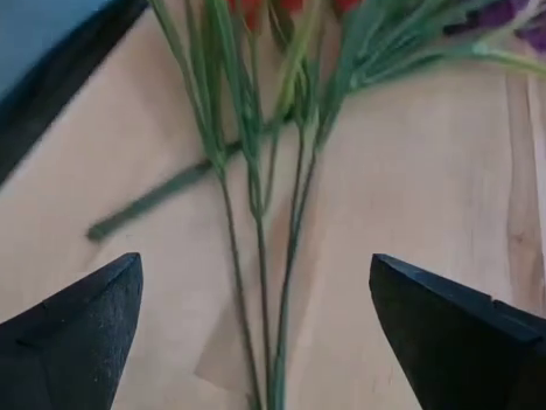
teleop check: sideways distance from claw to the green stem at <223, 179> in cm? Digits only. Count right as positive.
-1.1

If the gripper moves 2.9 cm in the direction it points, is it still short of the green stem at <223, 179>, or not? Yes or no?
Yes.

